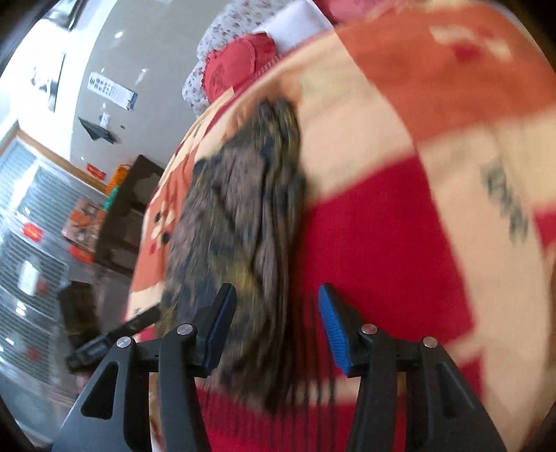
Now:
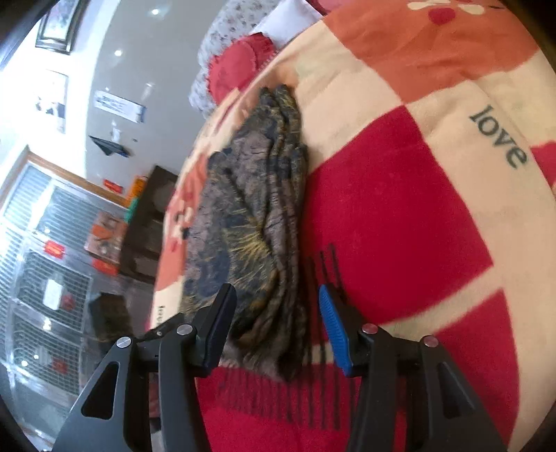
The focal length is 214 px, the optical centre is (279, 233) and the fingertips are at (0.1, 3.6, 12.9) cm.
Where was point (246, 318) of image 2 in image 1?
[234, 358]
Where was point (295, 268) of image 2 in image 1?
[285, 312]
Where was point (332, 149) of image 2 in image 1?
[332, 184]
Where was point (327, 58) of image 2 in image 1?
[336, 78]
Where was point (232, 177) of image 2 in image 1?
[221, 194]
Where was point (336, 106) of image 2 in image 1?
[341, 135]
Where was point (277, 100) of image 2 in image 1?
[277, 115]
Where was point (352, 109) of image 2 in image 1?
[358, 141]
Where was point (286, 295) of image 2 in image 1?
[274, 338]
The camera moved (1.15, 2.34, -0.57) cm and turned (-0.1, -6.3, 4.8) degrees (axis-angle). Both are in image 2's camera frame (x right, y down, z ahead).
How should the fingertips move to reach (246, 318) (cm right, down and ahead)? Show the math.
In image 1: (234, 358)
Lens distortion: too large to triangulate
Depth ≈ 12.5 cm
Right of the camera ≈ -2.0 cm
Down from the camera ≈ 5.3 cm
From the fingertips = (right, down, depth) - fingertips = (-2.0, 5.3, 12.5) - (0.1, 3.6, 12.9) = (-2.1, 1.7, -0.4) cm
Between the fingers? maybe
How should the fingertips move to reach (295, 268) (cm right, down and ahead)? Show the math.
In image 1: (285, 312)
Lens distortion: small
Without the rotation = (285, 312) rotated by (0.1, 6.3, -4.8) degrees = (315, 311)
Shift in y = 311 - 268 = 43 px
Pixels from centre = 311 - 233 = 78 px
Depth = (focal length × move down - pixels from centre × move ahead) / shift = (214 × 2.34 - 78 × (-0.57)) / 43 = (500.76 - (-44.46)) / 43 = 545.22 / 43 = 12.7 cm
Right of the camera = (x - centre x) × depth / focal length = (295 - 279) × 12.7 / 214 = 0.9 cm
Down from the camera = (y - centre y) × depth / focal length = (268 - 233) × 12.7 / 214 = 2.1 cm
From the fingertips = (right, down, depth) - fingertips = (0.9, 2.1, 12.7) - (0.1, 3.6, 12.9) = (0.8, -1.5, -0.2) cm
Between the fingers? maybe
